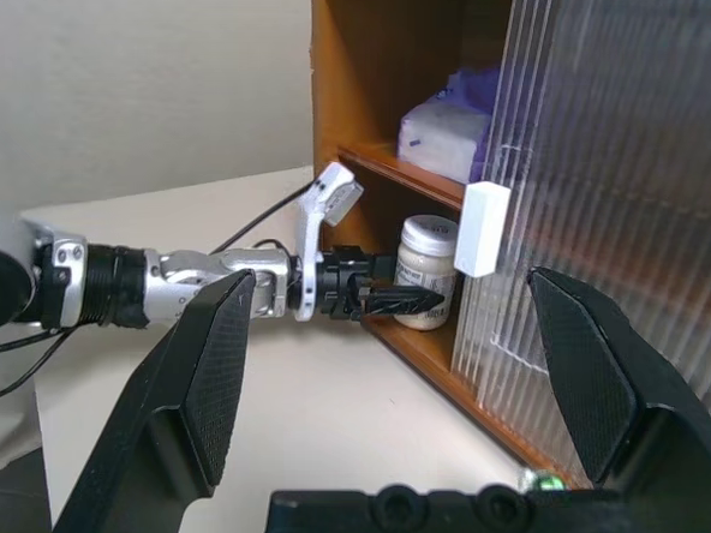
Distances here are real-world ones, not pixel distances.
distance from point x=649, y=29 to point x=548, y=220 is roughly 98 mm
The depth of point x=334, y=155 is 418 mm.
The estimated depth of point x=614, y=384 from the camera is 74 mm.
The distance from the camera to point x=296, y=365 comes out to 404 mm.
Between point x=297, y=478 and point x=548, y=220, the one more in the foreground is point x=548, y=220.
